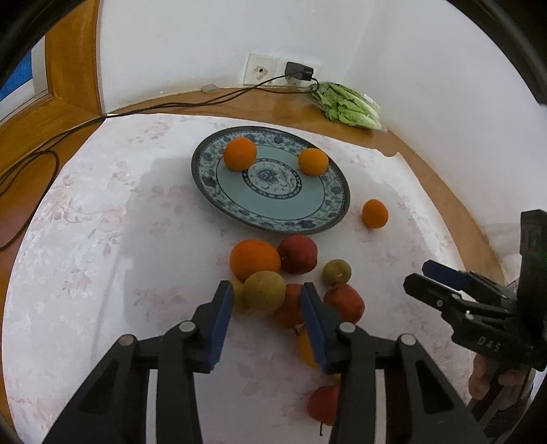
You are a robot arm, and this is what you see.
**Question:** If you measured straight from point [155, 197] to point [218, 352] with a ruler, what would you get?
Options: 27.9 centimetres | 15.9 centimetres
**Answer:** 15.9 centimetres

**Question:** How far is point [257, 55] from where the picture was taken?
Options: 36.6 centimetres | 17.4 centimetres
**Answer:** 36.6 centimetres

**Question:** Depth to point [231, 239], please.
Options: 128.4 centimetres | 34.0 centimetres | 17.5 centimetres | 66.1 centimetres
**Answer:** 17.5 centimetres

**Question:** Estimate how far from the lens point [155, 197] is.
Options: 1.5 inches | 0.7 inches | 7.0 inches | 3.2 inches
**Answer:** 7.0 inches

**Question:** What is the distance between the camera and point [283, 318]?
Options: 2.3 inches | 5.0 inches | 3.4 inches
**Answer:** 5.0 inches

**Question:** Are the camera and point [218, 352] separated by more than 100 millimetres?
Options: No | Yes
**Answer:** No

